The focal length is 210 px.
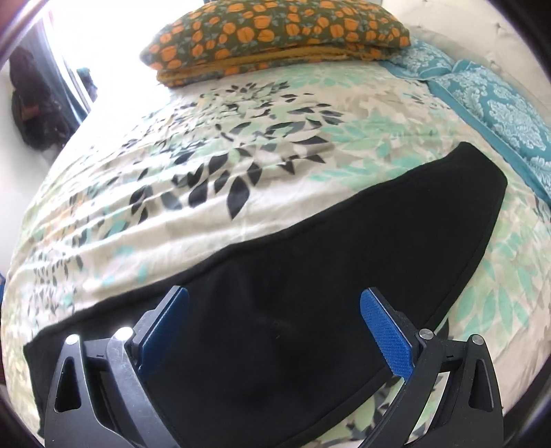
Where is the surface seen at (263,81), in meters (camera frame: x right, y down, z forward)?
(-0.025, -0.409, 0.491)

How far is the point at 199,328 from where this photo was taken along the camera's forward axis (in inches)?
6.42

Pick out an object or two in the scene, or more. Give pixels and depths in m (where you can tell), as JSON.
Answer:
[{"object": "dark bag", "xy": [31, 103]}, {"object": "orange-flowered pillow", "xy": [276, 38]}, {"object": "floral bedspread", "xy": [207, 165], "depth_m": 0.296}]

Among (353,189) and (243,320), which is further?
(353,189)

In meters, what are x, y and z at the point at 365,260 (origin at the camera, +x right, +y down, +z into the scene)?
(0.090, 0.031, 0.189)

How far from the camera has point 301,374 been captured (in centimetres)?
13.7

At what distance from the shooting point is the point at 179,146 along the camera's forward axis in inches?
13.41

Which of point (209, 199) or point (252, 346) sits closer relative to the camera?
point (252, 346)

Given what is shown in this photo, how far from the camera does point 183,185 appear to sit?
0.277m

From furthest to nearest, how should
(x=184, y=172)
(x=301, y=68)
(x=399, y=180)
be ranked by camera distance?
1. (x=301, y=68)
2. (x=184, y=172)
3. (x=399, y=180)

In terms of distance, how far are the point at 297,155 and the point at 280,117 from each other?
0.132 m

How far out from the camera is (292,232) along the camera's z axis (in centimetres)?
21.8

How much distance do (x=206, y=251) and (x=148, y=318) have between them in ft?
0.459

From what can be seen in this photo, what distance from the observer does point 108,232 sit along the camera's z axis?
242 mm

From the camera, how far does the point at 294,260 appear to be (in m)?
0.197

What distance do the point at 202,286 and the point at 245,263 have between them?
46mm

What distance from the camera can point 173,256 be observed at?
0.213m

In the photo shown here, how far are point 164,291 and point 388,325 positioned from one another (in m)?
0.196
